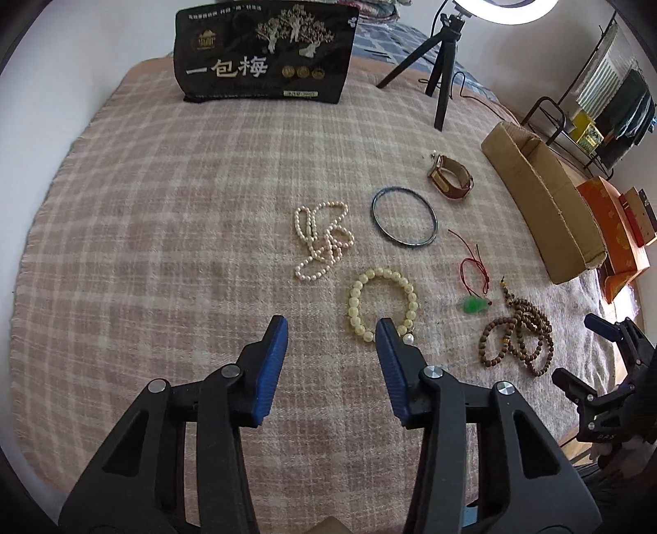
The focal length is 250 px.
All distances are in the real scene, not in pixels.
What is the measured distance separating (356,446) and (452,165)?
12.63 inches

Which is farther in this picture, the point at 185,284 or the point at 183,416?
the point at 185,284

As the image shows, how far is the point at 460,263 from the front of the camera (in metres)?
0.228

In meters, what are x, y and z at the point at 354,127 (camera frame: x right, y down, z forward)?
(0.032, -0.166, 0.290)

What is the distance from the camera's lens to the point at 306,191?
231mm

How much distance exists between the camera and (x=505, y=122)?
0.292 metres

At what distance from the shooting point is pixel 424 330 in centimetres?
19.4

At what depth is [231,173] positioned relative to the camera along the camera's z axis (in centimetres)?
22.5

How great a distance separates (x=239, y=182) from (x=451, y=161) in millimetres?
252

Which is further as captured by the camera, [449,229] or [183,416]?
[449,229]

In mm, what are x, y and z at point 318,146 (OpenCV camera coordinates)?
(-12, -124, 262)

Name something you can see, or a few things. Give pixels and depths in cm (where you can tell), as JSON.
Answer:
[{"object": "black tripod", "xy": [442, 70]}, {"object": "green pendant", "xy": [474, 304], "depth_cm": 21.1}, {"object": "pink checked blanket", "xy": [164, 246], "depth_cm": 18.3}, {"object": "cream bead bracelet", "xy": [382, 304]}, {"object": "orange box", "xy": [615, 237]}, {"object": "black snack bag", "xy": [263, 54], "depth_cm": 23.9}]

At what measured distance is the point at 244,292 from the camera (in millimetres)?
183

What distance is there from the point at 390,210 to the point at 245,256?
14.2 cm

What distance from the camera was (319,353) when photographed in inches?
6.87

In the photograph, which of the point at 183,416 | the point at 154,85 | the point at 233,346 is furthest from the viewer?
the point at 154,85

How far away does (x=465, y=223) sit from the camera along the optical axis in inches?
9.97

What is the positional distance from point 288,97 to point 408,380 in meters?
0.355
